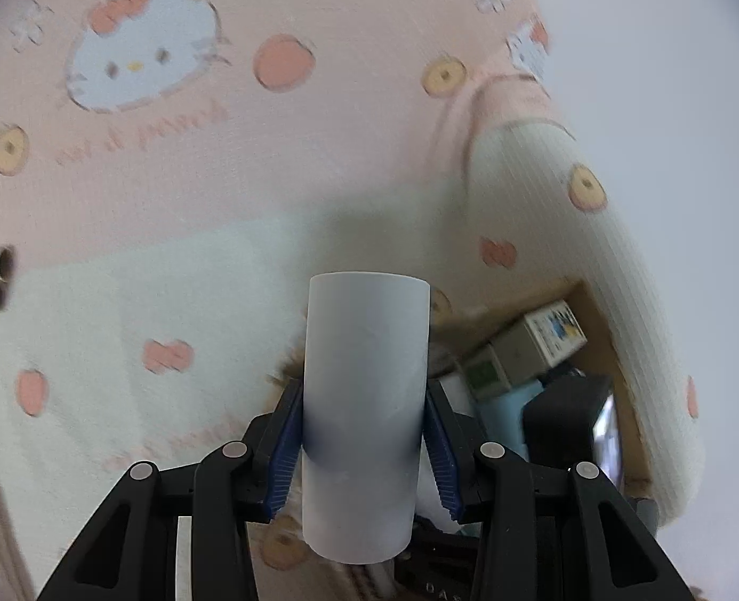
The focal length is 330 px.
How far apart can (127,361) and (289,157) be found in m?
0.302

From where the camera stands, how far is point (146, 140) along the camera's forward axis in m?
0.271

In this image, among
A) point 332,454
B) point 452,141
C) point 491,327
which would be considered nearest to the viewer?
point 332,454

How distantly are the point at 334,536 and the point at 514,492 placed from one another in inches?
2.64

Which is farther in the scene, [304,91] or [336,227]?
[336,227]

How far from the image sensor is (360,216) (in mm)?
434

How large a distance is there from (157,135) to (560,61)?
1.805 ft

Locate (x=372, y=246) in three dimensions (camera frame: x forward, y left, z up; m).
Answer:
(0.431, -0.004, 0.072)

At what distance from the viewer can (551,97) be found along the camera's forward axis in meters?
0.354

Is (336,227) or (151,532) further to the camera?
(336,227)

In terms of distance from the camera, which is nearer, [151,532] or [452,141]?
[151,532]

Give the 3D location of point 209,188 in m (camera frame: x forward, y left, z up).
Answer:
(0.341, 0.189, 0.133)

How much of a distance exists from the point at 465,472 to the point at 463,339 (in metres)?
0.175

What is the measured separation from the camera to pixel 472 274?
0.432 metres

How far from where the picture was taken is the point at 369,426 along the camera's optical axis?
9.4 cm

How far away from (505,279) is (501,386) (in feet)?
0.530

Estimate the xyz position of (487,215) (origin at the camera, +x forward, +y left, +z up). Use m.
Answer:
(0.401, -0.154, 0.111)

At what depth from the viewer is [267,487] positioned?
6.8 centimetres

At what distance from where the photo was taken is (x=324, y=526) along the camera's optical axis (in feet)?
0.310

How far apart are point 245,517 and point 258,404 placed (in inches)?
10.87

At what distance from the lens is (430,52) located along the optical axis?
0.324 m

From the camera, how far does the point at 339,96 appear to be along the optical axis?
1.100ft

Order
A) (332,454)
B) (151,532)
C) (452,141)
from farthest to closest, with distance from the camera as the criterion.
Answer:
(452,141) > (332,454) > (151,532)
